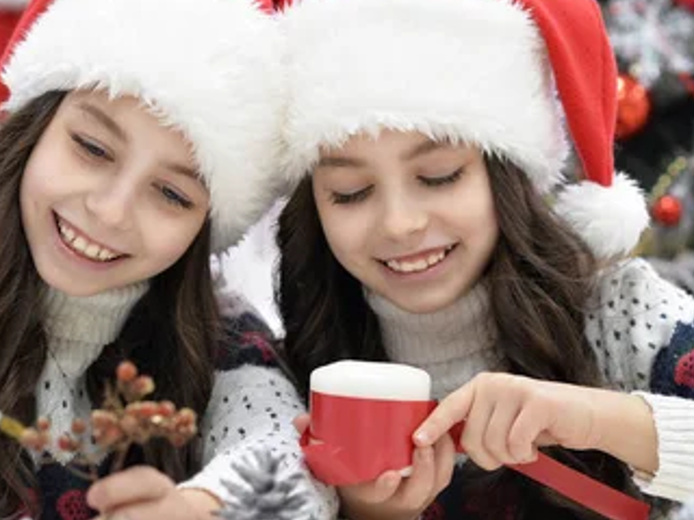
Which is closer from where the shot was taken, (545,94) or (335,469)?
(335,469)

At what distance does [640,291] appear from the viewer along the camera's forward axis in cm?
131

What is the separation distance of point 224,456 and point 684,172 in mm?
1384

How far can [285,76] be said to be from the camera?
126cm

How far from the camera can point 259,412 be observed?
1214 mm

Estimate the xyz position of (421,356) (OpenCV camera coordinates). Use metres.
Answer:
(0.07, 0.09, 1.35)

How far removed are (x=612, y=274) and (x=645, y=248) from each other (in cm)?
93

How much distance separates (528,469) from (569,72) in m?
0.36

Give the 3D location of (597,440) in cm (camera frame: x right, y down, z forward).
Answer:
(19, 14, 112)

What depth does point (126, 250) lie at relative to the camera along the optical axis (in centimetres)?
120

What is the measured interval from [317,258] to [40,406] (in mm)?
287

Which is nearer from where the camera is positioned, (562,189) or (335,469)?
(335,469)

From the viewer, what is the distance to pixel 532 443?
109 cm

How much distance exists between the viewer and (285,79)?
4.12ft

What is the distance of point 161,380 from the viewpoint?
4.28 feet

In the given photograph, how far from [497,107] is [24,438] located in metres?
0.58

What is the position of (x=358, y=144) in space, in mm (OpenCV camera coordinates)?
(10, -95, 1211)

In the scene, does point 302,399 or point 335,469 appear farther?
point 302,399

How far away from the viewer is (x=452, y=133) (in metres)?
1.22

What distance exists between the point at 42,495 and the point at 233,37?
43cm

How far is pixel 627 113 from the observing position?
7.43 feet
